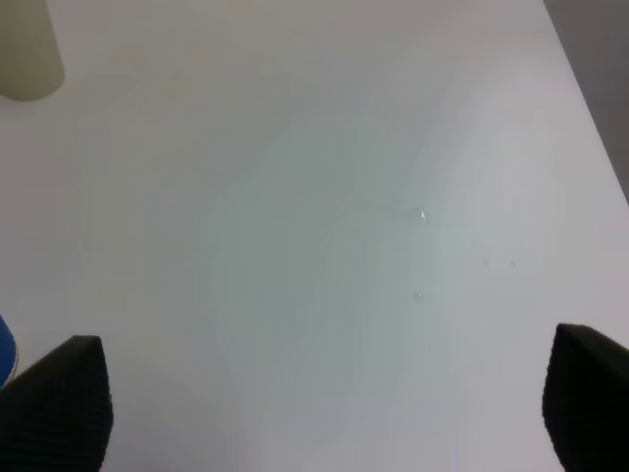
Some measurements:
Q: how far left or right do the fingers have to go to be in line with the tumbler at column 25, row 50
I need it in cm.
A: From here, 20.1 cm to the left.
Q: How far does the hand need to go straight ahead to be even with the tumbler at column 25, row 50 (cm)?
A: About 35.8 cm.
